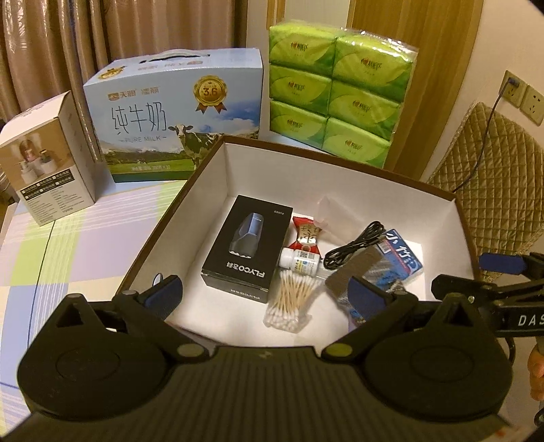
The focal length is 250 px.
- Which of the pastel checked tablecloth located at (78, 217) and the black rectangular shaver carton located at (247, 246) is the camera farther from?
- Probably the pastel checked tablecloth.
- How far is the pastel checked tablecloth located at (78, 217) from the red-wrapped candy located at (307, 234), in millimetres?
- My estimate is 383 mm.
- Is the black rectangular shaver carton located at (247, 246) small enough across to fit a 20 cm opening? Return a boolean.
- true
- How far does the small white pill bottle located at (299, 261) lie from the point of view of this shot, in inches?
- Looks like 11.8 in.
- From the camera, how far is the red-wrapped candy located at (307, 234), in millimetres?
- I'd estimate 335 mm.
